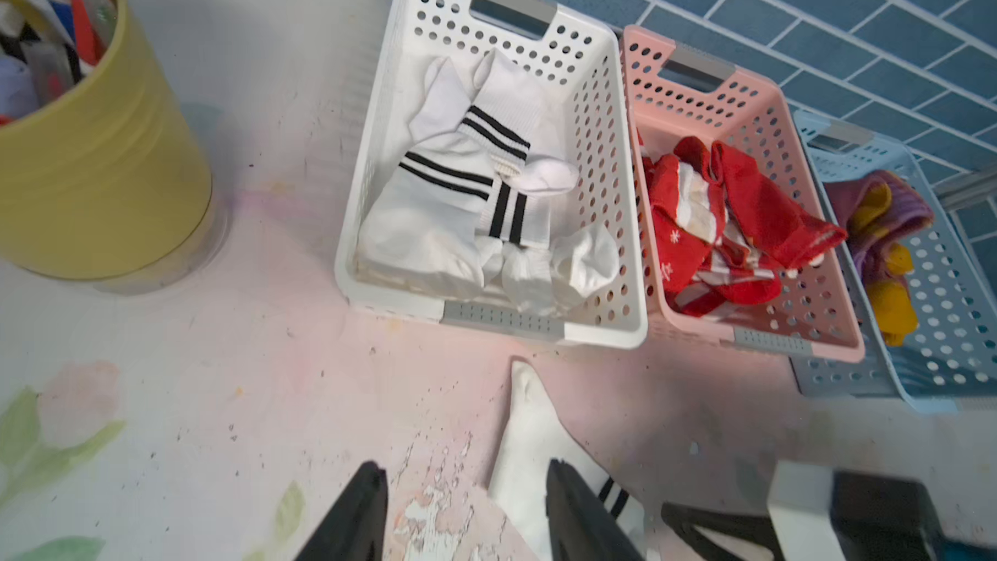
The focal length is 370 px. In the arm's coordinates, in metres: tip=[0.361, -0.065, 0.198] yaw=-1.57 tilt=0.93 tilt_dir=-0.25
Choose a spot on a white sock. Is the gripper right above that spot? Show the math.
White sock: pixel (536, 440)
Going straight down, the gripper lands at: (383, 442)
Error right in the image ≈ 0.116 m
Error up in the image ≈ 0.000 m
Image right, in the arm's axes = (cos(yaw), sin(yaw)) = (cos(-1.57), sin(-1.57)) = (0.001, -1.000)
Image up, in the arm's axes = (-sin(yaw), cos(yaw)) = (1.000, 0.001)
Move = error right * image right + error up * image up = 0.116 * (0.001, -1.000) + 0.000 * (1.000, 0.001) = (0.000, -0.116) m
Target = tip + move = (0.361, -0.065) + (0.000, -0.116) = (0.361, -0.181) m
Distance to move = sqrt(0.000^2 + (-0.116)^2) = 0.116 m
Lined up (within 0.02 m)? 0.116 >= 0.02, so no
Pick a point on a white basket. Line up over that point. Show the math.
White basket: pixel (433, 27)
Going straight down, the gripper lands at: (383, 442)
Error right in the image ≈ 0.012 m
Error up in the image ≈ 0.349 m
Image right, in the arm's axes = (cos(yaw), sin(yaw)) = (cos(-1.57), sin(-1.57)) = (0.001, -1.000)
Image up, in the arm's axes = (-sin(yaw), cos(yaw)) = (1.000, 0.001)
Move = error right * image right + error up * image up = 0.012 * (0.001, -1.000) + 0.349 * (1.000, 0.001) = (0.349, -0.012) m
Target = tip + move = (0.361, -0.065) + (0.349, -0.012) = (0.710, -0.077) m
Distance to move = sqrt(0.349^2 + (-0.012)^2) = 0.349 m
Lined up already (within 0.02 m)? 0.349 >= 0.02, so no
